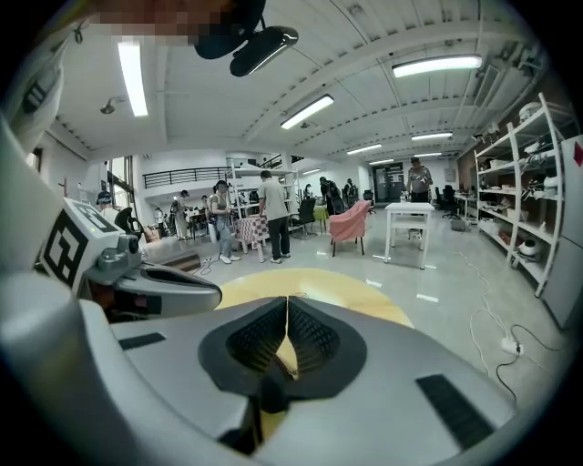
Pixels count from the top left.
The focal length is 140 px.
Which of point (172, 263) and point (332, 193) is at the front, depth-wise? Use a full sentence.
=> Of point (172, 263) and point (332, 193), nearest the camera position is point (172, 263).
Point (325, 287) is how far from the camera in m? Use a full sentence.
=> From where the picture was taken, point (325, 287) is about 0.40 m away.
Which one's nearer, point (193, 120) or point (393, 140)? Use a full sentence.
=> Between point (193, 120) and point (393, 140), the lens is nearest to point (193, 120).
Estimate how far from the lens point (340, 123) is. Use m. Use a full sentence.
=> The camera is separated from point (340, 123) by 2.93 m.
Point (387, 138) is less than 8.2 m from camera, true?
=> Yep.
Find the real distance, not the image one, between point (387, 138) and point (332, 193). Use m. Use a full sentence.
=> Point (332, 193) lies at a distance from point (387, 138) of about 3.20 m.
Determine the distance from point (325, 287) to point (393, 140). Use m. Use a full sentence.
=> The distance of point (325, 287) from point (393, 140) is about 5.71 m.
